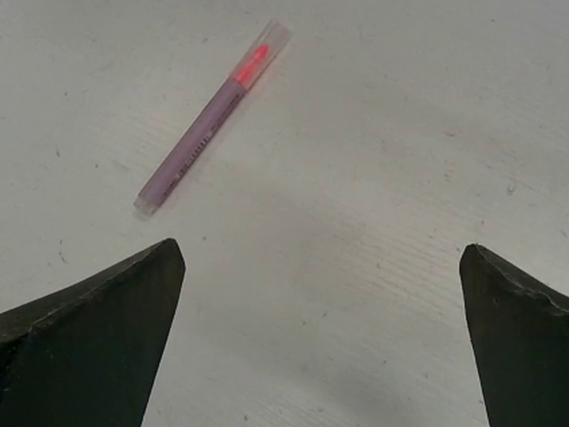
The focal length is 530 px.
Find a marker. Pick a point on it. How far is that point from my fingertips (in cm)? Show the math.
Where the fingertips would meet: at (319, 258), depth ≈ 14.9 cm
Marker: at (275, 36), depth ≈ 28.3 cm
Ahead = object depth − fingertip depth = 28.3 − 14.9 = 13.4 cm
Right of the fingertips ≈ -3.0 cm
Down from the fingertips ≈ -10.4 cm
Distance = √(ahead² + right² + down²) = √(13.4² + (-3.0)² + (-10.4)²) = 17.2 cm
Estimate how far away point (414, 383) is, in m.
0.235
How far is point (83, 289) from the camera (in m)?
0.106
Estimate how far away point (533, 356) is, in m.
0.096
